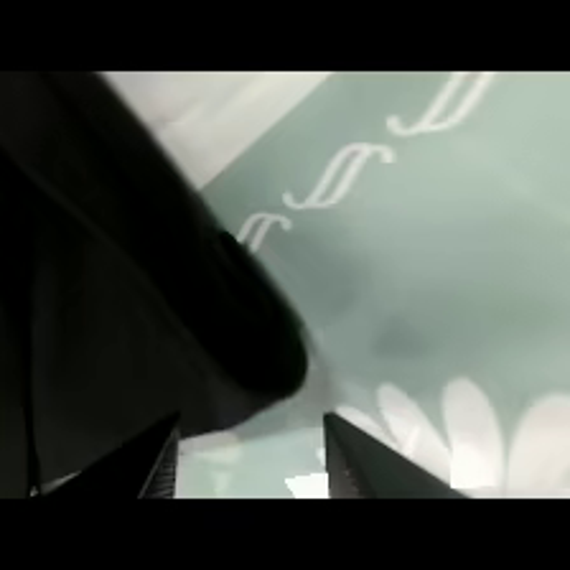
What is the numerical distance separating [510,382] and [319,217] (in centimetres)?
6.8

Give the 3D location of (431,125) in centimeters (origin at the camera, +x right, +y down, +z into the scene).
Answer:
(4.2, -4.4, 13.5)

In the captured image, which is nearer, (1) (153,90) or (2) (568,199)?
(2) (568,199)

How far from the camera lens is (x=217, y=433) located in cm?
25.4

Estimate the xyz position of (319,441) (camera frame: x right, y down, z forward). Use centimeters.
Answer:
(2.7, 4.6, 21.7)

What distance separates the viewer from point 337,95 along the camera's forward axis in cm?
14.3

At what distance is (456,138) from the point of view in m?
0.133

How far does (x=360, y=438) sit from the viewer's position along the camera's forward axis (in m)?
0.169

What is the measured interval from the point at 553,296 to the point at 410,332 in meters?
0.039

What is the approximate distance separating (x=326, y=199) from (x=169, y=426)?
0.082 m

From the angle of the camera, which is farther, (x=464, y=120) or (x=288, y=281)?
(x=288, y=281)

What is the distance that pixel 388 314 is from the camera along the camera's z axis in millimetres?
167

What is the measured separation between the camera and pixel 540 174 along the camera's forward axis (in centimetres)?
12.8

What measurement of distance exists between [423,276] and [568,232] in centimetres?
3.6

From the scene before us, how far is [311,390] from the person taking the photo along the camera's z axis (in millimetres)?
204

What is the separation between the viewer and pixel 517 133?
0.414 ft

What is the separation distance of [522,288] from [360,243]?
1.68 inches

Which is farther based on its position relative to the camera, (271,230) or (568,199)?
(271,230)

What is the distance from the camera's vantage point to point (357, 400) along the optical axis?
194 mm

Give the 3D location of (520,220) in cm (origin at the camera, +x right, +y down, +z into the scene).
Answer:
(6.3, -2.2, 13.4)

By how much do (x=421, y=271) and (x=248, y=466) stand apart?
0.438 ft
